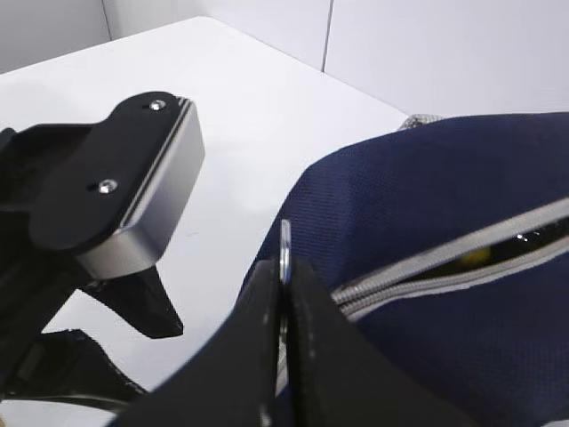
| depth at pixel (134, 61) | 72 cm |
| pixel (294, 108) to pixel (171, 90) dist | 19 cm |
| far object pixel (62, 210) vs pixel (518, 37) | Pixel (518, 37) |
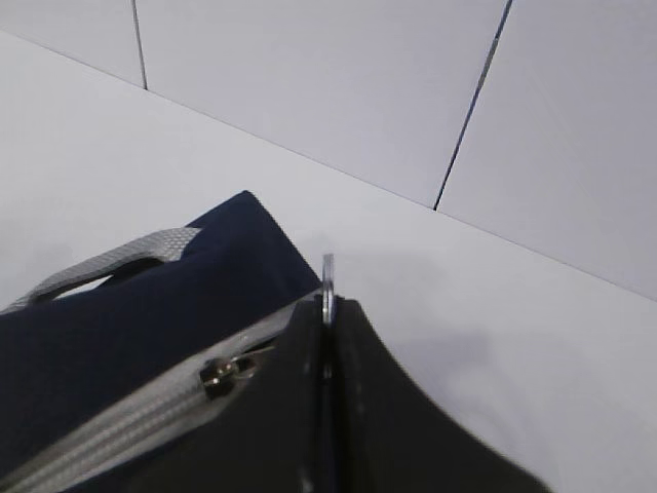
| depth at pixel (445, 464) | 6 cm |
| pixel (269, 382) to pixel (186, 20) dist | 56 cm |
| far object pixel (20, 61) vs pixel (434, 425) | Pixel (20, 61) |
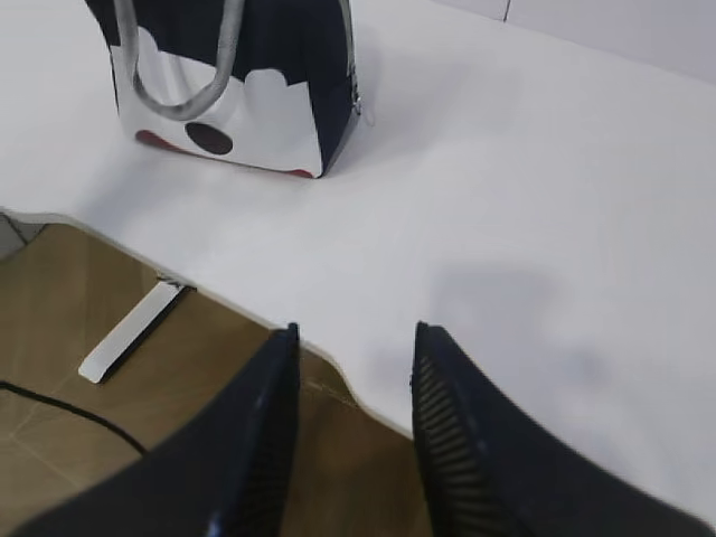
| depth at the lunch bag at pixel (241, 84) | 50 cm |
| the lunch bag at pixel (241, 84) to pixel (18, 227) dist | 132 cm |
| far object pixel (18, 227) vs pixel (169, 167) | Pixel (18, 227) |
